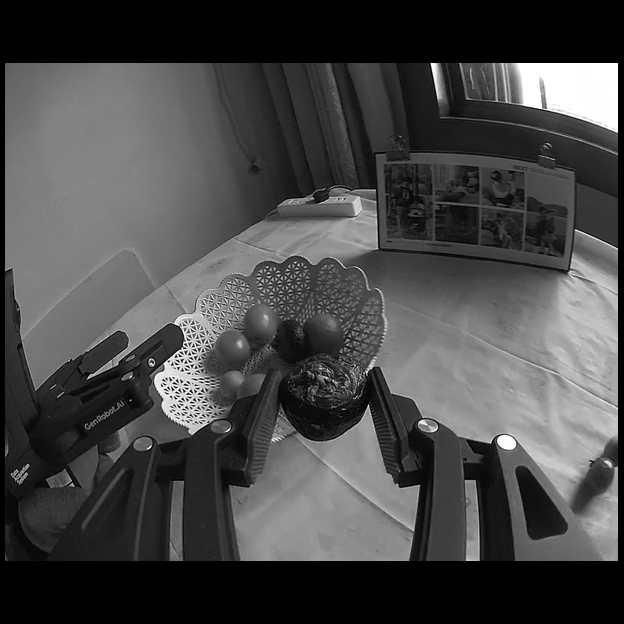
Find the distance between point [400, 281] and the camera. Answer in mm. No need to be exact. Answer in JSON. {"result_mm": 317}
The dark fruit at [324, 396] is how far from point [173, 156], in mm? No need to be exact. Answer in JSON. {"result_mm": 820}
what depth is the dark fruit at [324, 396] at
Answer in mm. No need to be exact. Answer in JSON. {"result_mm": 103}
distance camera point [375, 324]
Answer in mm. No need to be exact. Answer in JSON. {"result_mm": 214}
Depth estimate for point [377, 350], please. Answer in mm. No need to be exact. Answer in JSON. {"result_mm": 184}
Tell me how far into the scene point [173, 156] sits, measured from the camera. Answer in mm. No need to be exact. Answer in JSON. {"result_mm": 618}
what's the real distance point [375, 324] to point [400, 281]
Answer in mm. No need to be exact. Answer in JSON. {"result_mm": 127}
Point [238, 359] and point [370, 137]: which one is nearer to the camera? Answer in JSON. {"result": "point [238, 359]"}
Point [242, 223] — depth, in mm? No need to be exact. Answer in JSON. {"result_mm": 854}
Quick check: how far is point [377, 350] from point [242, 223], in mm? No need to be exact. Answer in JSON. {"result_mm": 796}
